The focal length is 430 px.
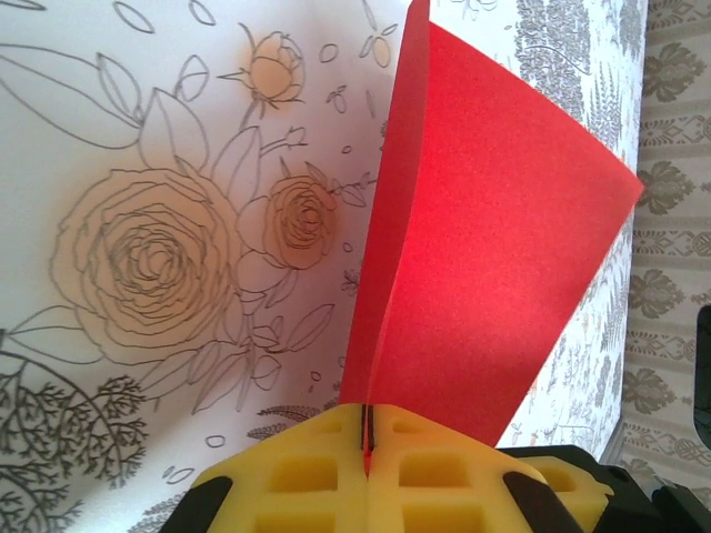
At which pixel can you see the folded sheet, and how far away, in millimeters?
[489, 244], 114 millimeters

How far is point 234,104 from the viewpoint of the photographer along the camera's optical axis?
0.10m

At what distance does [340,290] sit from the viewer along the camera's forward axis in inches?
5.35

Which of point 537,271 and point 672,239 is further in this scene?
point 672,239

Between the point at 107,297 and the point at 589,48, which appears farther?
the point at 589,48

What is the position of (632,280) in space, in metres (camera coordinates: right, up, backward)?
(0.369, -0.018, -0.579)

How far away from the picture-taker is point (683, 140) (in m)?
0.52

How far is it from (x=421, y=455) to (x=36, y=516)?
7.1 centimetres

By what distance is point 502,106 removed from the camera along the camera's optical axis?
0.11m

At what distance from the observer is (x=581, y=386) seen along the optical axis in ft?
1.31

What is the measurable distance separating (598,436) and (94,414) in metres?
0.54

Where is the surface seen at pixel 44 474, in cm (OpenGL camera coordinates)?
(-5.8, -3.8, -7.8)

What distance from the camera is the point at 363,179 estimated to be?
0.14 meters

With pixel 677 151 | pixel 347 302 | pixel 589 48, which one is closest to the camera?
pixel 347 302

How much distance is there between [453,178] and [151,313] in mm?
77

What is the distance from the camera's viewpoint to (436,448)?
0.07m

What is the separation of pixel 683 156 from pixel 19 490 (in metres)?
0.66

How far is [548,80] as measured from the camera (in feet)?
0.87
